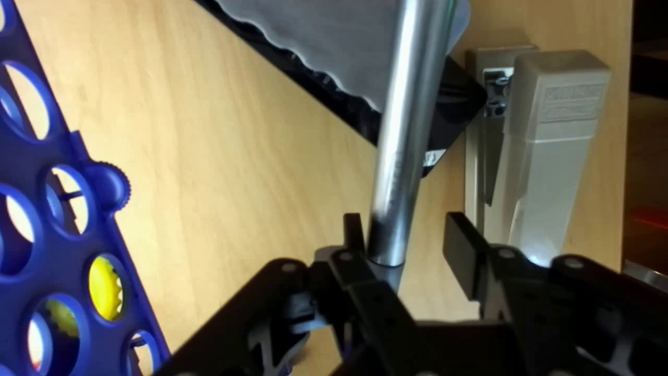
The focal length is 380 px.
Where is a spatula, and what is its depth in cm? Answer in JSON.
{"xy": [405, 152], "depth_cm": 14.2}
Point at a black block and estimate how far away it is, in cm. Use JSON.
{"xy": [323, 42], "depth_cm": 15.6}
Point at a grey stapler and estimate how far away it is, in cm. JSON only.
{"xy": [553, 152], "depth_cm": 16.5}
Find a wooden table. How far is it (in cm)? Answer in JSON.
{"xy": [234, 172], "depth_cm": 20.7}
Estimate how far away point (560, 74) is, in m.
0.152
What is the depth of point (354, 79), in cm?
16.1
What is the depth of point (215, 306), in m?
0.222
